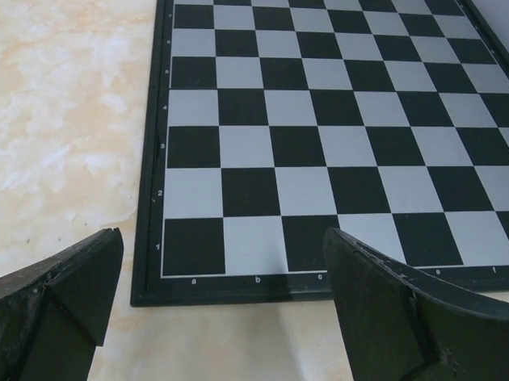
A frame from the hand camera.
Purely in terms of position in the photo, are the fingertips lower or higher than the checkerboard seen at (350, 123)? In the photo, the fingertips appear lower than the checkerboard seen at (350, 123).
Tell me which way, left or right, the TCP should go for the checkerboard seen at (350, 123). I'd say right.
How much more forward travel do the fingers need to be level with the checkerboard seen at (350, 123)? About 12.4 centimetres, forward only.
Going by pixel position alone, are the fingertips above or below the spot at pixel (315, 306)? In the image, the fingertips are above the spot at pixel (315, 306).
